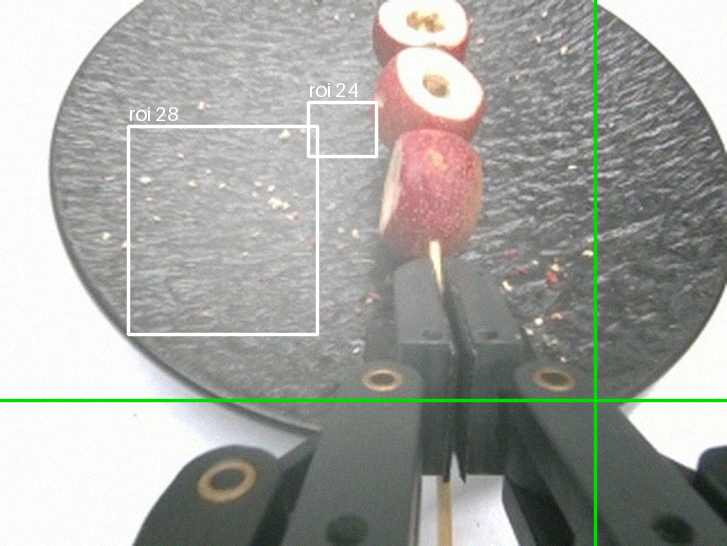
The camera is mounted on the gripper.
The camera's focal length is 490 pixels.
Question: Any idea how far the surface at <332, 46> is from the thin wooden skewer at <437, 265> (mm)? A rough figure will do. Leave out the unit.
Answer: 119

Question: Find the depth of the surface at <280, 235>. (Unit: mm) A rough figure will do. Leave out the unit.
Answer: 145

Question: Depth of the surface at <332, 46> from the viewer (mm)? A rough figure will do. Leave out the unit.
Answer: 189

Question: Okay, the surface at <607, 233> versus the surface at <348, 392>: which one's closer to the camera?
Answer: surface at <348, 392>

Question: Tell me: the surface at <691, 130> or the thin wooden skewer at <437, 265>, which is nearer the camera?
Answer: thin wooden skewer at <437, 265>

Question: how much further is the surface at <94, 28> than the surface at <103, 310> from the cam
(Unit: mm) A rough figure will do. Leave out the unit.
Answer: 87

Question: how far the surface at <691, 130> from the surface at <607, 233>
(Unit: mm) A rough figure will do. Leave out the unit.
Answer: 53

